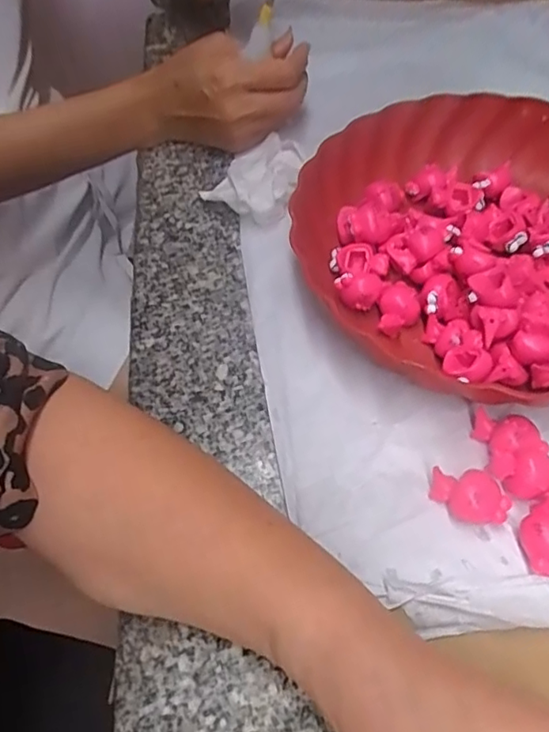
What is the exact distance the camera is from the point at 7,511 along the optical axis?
259 mm

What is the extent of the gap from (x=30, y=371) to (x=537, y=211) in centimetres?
32.2

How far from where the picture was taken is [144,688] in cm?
26.5

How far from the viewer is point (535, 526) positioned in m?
0.267

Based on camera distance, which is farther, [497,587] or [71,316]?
[71,316]

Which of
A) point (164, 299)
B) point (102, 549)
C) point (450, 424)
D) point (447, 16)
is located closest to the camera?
point (102, 549)

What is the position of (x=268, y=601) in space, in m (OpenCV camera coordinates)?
(-0.002, 0.090, 0.223)

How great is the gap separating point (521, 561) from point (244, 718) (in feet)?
0.475

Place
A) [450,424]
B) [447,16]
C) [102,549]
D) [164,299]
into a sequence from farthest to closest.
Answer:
[447,16] → [164,299] → [450,424] → [102,549]

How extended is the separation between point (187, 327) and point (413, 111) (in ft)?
0.720

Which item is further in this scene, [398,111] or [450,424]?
[398,111]

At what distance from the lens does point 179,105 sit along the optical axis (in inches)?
18.00

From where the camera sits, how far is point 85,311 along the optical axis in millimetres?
580

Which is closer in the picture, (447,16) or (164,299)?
(164,299)

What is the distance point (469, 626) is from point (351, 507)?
0.242 feet

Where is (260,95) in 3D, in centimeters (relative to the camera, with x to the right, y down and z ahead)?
(-1.0, -19.5, 42.2)

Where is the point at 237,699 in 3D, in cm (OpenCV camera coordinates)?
(-1.6, 14.9, 26.1)

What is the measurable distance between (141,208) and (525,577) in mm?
349

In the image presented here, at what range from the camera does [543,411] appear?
1.049 ft

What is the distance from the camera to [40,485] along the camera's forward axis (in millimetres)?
265

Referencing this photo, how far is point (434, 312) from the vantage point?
34.1 cm

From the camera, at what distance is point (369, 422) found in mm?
317

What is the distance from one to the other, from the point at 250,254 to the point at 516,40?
13.01 inches
